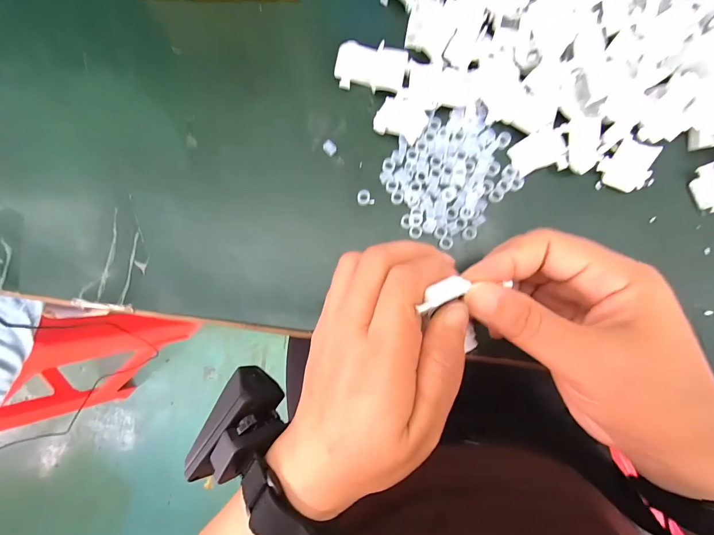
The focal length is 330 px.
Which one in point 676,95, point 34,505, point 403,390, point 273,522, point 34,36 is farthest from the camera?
point 34,505

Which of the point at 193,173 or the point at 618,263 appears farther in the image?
the point at 193,173

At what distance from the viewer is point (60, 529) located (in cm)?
106.9

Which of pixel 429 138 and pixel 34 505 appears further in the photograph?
pixel 34 505

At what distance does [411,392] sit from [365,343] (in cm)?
2.9

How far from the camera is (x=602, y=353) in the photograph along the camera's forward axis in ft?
0.441

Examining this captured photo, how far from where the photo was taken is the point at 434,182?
0.231 m

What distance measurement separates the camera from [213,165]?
9.84 inches

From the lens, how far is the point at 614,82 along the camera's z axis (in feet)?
0.688

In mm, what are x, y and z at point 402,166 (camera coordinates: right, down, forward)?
(32, -70, 233)

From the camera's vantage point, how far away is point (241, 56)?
0.838 ft

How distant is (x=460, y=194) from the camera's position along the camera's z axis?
0.226m

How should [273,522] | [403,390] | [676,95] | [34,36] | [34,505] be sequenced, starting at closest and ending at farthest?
[403,390], [273,522], [676,95], [34,36], [34,505]

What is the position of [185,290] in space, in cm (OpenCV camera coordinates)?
(-12.4, 1.7, 24.2)

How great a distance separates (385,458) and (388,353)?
46 mm

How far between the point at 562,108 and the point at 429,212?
0.362 feet

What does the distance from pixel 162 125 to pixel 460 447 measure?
37.2cm

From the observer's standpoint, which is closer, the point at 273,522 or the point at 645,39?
the point at 273,522

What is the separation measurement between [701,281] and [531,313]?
165 mm

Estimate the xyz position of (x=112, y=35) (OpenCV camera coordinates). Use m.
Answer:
(-0.193, -0.184, 0.265)

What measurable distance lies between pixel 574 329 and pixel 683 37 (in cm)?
21.4

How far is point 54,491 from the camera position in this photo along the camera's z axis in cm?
107.0

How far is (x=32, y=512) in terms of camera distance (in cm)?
105.8
